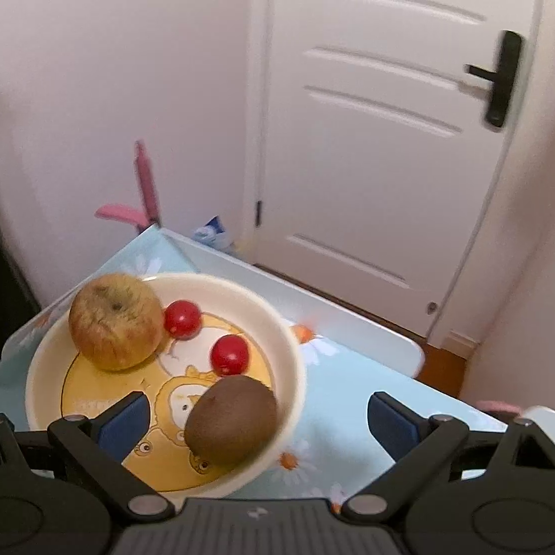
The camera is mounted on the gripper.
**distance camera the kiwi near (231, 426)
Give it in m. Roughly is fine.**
approximately 0.22 metres

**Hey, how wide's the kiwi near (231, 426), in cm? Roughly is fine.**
approximately 6 centimetres

